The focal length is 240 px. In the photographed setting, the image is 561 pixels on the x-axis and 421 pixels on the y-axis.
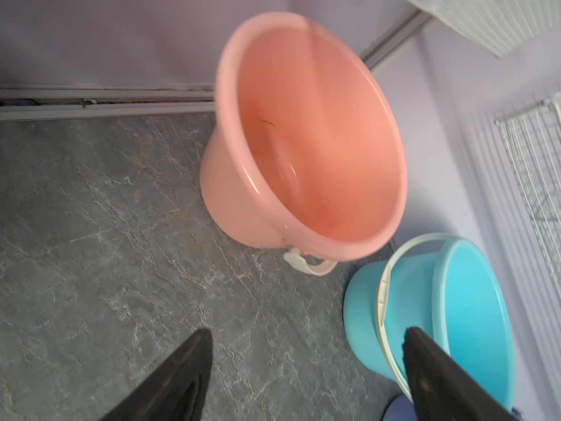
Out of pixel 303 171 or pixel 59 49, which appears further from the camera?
pixel 303 171

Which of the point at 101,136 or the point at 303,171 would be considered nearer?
the point at 101,136

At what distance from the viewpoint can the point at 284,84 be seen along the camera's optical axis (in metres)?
0.281

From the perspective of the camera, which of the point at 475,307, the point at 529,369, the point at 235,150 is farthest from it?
the point at 529,369

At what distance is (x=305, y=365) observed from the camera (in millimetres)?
349

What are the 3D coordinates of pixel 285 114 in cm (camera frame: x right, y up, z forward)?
(0.9, 12.6, 33.1)

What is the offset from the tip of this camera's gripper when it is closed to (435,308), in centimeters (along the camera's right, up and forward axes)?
(16.0, -5.0, 14.8)

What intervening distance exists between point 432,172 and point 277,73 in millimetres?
374

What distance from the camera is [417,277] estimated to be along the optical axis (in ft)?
0.975

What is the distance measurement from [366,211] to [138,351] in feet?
0.922

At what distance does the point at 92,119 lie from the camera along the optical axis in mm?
280

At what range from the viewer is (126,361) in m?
0.253

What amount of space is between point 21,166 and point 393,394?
0.608m

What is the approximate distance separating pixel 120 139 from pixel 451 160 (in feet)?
1.752

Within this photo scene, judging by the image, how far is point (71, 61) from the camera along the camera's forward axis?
0.281 metres

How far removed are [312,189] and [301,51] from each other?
192 mm

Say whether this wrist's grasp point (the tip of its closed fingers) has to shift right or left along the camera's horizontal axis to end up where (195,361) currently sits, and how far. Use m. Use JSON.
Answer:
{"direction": "left", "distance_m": 0.039}

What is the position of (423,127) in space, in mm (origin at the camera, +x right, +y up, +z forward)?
(287, 156, 447)

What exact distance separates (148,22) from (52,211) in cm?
20.5

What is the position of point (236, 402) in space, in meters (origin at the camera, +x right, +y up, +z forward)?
(-0.052, -0.216, 0.294)

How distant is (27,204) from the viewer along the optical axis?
0.796 ft

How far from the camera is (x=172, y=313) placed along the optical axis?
28.0 centimetres

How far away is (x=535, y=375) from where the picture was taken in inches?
16.95

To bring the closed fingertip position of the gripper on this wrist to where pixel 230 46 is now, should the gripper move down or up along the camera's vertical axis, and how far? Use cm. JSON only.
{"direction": "up", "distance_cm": 15.8}

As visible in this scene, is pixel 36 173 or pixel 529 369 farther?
pixel 529 369

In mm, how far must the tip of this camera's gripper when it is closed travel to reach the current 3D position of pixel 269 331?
261

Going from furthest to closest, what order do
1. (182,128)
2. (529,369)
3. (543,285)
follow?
(529,369) > (543,285) > (182,128)
